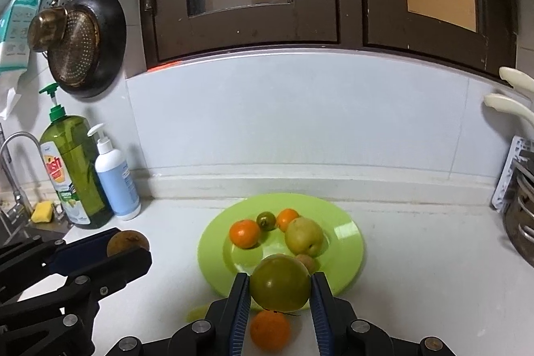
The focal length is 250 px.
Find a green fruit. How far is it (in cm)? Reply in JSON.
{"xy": [279, 283], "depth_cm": 10.8}
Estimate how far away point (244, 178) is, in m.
0.430
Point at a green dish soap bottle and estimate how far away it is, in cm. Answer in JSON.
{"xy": [70, 153], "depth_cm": 31.2}
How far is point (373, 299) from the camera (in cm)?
27.1
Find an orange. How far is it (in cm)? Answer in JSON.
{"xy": [243, 232], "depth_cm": 32.6}
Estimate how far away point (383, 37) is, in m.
0.322
